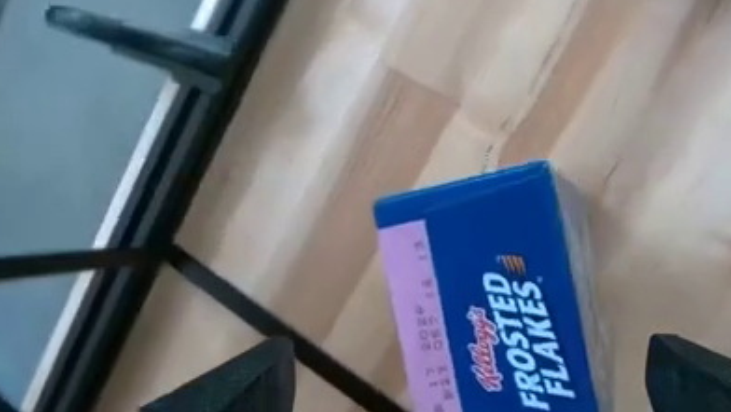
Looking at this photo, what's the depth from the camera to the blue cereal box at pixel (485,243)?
Looks like 0.138 metres.
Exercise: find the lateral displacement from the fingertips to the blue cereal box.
Just about 0.004 metres right.
